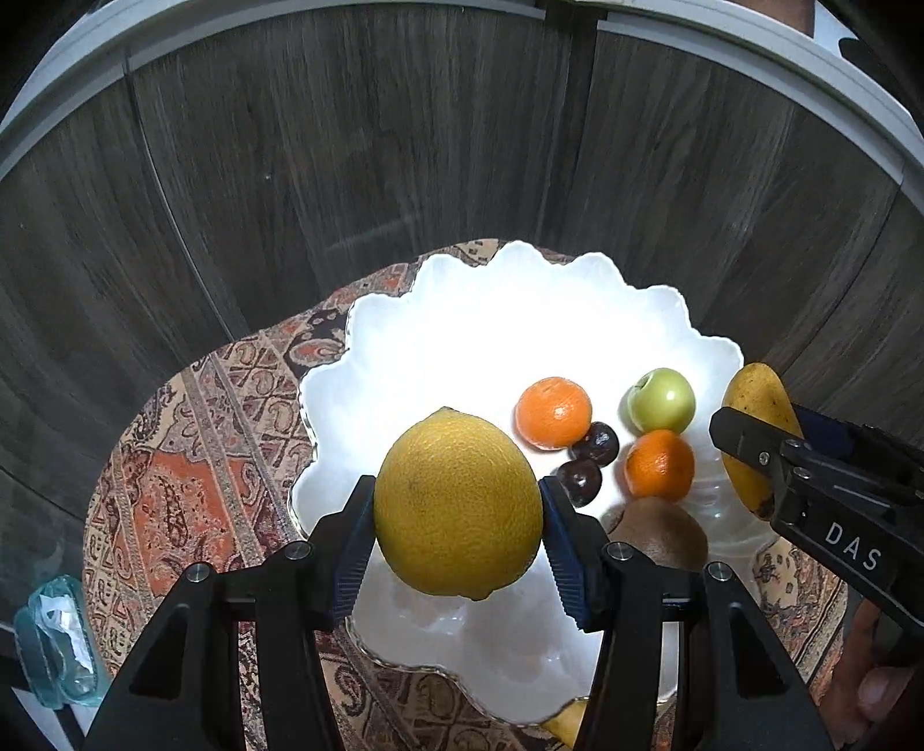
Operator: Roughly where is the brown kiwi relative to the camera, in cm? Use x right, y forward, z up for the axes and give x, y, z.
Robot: 10.0, 14.1, -6.9
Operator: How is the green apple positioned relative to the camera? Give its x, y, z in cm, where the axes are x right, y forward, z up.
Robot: 12.6, 19.3, -0.5
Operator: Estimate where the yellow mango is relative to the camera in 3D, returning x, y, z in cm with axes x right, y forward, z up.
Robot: 13.3, 12.0, -0.3
